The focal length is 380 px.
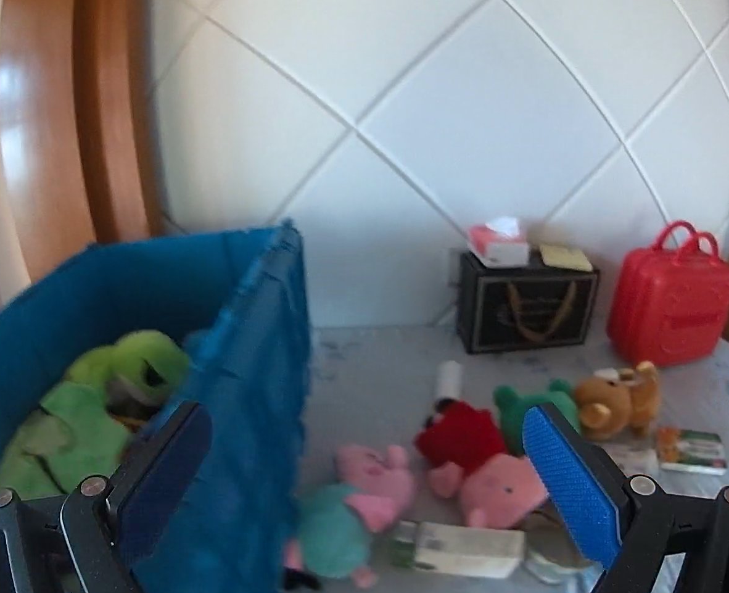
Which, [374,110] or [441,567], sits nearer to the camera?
[441,567]

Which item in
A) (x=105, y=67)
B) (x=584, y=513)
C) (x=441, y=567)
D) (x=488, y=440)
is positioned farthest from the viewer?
(x=105, y=67)

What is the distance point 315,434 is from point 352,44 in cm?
70.1

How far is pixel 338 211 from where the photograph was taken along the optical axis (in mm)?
763

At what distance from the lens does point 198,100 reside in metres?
0.66

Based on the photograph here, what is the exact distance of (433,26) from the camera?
59.3 centimetres

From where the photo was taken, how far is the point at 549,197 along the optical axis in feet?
2.40

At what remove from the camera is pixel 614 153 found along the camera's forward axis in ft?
2.21

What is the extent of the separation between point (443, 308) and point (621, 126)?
0.60 m

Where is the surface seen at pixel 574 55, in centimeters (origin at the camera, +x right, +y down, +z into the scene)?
(43.8, -50.2, 59.1)

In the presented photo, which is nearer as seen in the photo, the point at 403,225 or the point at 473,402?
the point at 473,402

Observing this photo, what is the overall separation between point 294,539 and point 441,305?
61.3 cm

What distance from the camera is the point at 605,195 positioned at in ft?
2.35

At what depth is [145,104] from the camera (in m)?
0.62

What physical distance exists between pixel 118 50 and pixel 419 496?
3.045ft

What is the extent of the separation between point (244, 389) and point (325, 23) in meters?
0.68

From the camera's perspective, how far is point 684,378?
573 millimetres

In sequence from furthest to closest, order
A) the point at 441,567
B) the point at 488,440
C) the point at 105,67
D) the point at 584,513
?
the point at 105,67, the point at 488,440, the point at 441,567, the point at 584,513

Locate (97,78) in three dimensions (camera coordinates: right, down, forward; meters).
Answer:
(-0.542, -0.434, 0.531)

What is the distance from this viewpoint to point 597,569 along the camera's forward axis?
0.992 feet

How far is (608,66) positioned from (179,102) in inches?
36.49

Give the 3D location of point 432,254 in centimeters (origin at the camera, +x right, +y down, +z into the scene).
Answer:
(14.3, -8.9, 79.6)
